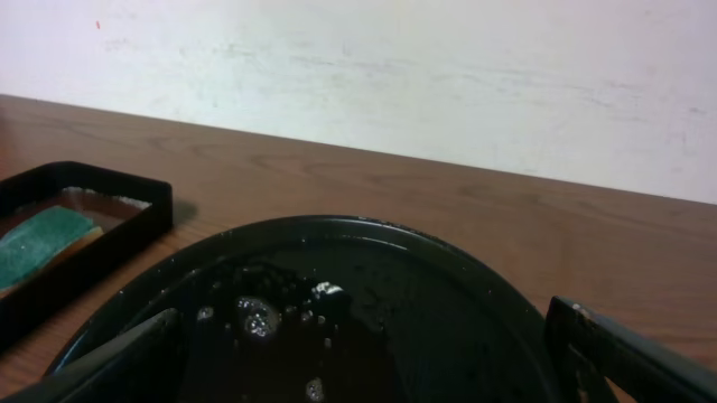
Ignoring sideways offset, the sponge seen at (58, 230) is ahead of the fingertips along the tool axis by 22.9 cm.
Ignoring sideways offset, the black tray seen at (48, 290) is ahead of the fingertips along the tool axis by 15.7 cm.
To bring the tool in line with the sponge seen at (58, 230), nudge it left.
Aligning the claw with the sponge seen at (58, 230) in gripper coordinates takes 28.7 cm to the left and 9.9 cm down.
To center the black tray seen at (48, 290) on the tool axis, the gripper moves 24.5 cm to the left and 11.3 cm down.
